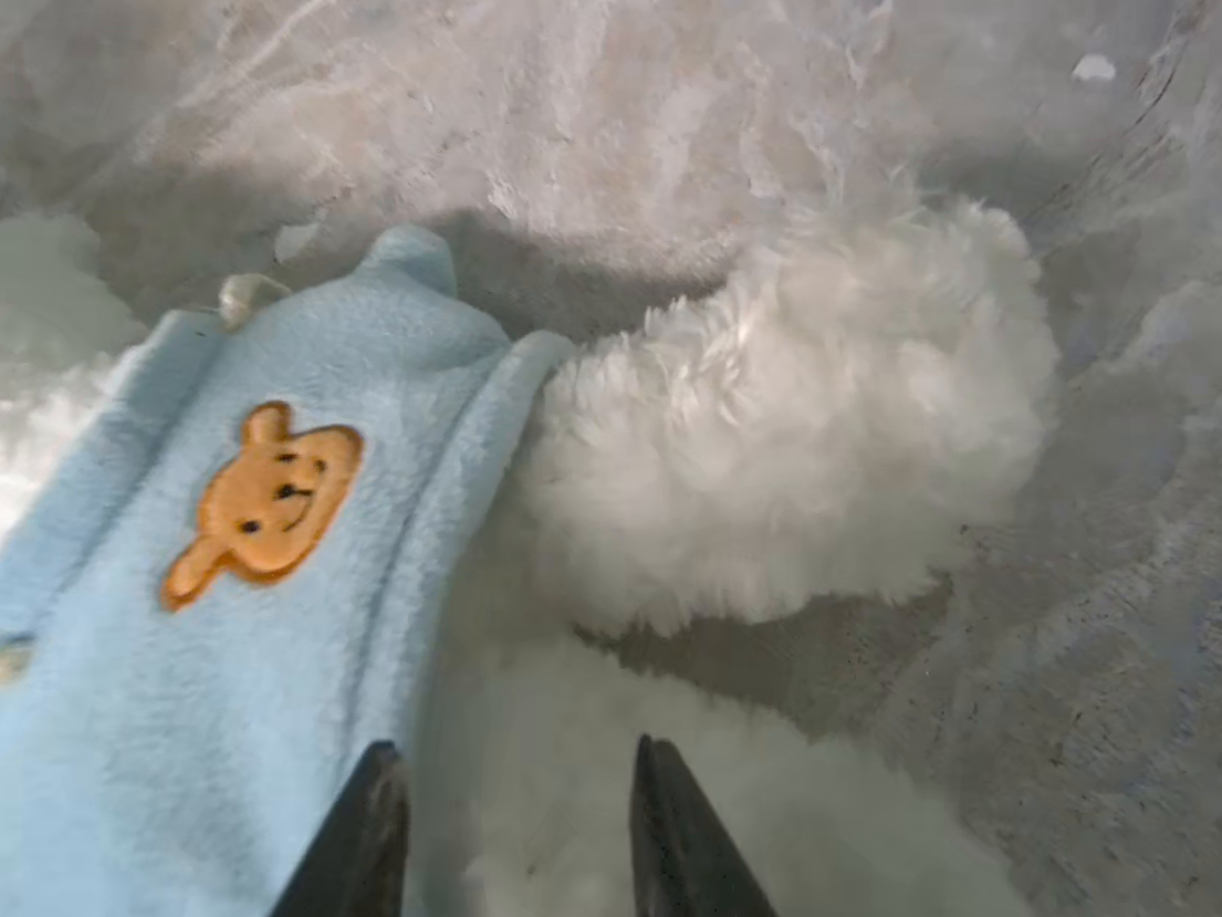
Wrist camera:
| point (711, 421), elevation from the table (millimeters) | 64 |
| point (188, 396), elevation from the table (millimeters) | 76 |
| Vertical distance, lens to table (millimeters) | 194 |
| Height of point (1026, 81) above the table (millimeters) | 0 |
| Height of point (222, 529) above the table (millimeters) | 81 |
